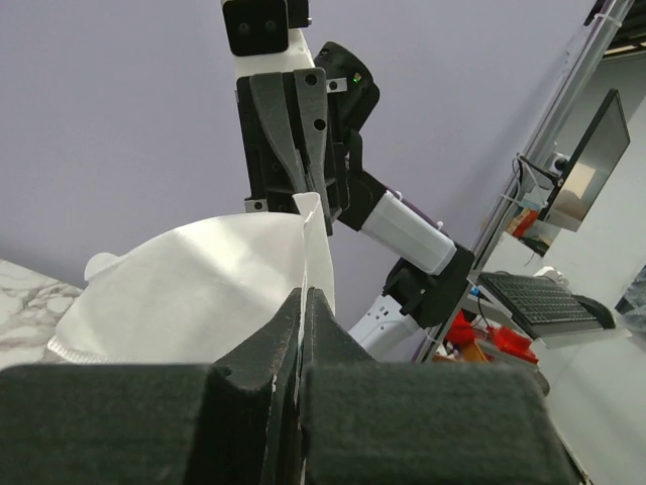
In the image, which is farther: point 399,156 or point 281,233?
point 399,156

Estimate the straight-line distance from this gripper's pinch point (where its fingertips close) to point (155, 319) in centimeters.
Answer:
8.2

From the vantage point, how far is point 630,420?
7.194ft

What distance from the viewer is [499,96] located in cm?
71.9

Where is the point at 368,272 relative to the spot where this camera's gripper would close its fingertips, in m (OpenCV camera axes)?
(0.098, 0.035, 0.705)

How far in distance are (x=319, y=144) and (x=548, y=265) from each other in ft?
12.01

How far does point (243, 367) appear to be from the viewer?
77 millimetres

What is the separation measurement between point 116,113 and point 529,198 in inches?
31.84

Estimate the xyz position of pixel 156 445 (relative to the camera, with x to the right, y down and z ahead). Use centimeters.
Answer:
(-1.3, 1.5, 3.0)

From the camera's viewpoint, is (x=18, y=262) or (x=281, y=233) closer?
(x=281, y=233)

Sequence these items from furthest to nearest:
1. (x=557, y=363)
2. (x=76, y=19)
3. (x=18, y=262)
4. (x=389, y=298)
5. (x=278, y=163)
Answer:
(x=557, y=363) > (x=18, y=262) > (x=76, y=19) > (x=389, y=298) > (x=278, y=163)

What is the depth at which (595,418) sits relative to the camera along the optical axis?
2391mm

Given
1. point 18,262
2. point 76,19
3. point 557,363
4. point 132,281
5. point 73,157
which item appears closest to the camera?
point 132,281

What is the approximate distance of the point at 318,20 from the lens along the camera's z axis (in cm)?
68.4

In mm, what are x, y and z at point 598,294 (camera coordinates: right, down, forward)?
(1882, 326, 2711)

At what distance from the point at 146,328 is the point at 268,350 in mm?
119

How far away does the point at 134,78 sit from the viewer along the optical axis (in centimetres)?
73.7

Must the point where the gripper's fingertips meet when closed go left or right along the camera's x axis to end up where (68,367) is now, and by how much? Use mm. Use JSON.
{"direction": "left", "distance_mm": 16}

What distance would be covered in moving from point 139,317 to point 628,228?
330.5 cm

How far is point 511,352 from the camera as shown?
1392 millimetres

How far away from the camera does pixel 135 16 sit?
2.300 ft

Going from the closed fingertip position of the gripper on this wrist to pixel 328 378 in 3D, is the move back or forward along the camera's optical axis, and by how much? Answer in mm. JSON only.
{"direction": "back", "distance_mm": 116}

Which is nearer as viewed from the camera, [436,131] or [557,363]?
[436,131]

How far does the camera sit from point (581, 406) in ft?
8.20

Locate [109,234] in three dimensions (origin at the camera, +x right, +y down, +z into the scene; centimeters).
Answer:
(-46.3, -2.7, 83.9)

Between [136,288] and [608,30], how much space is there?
819 mm

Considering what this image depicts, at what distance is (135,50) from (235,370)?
0.82 metres
